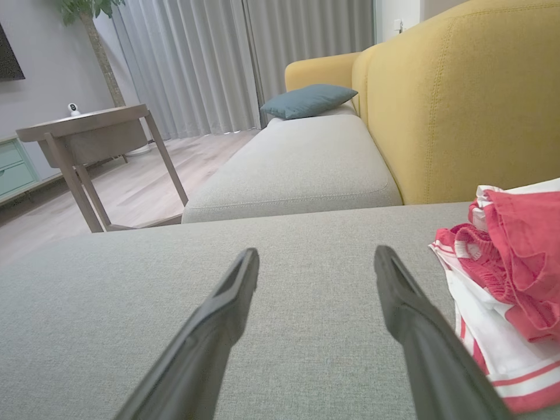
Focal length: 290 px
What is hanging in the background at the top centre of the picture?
Grey curtains

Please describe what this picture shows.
A two-fingered gripper is positioned over a grey seat in a living room, with a red and white cloth on the right, a yellow sofa back, a cushion, and a small table in the background.

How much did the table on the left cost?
The price of the table cannot be determined from the photo.

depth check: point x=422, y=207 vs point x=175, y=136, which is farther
point x=175, y=136

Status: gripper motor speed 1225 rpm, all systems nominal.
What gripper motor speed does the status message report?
The reported gripper motor speed is 1225 rpm.

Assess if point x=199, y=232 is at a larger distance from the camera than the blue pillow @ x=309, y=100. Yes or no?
no

